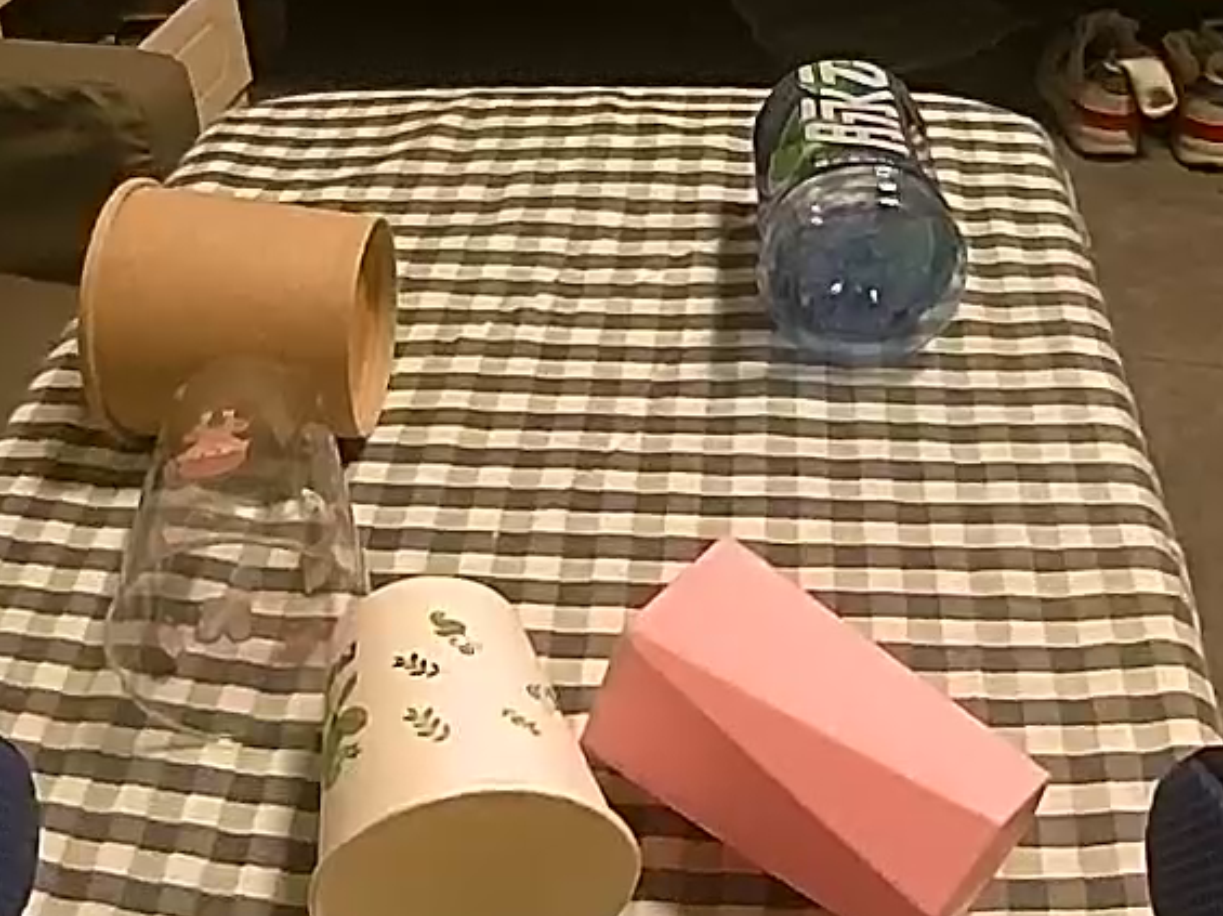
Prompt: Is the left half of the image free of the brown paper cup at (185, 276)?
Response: no

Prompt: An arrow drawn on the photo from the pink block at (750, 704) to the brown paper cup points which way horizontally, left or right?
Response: left

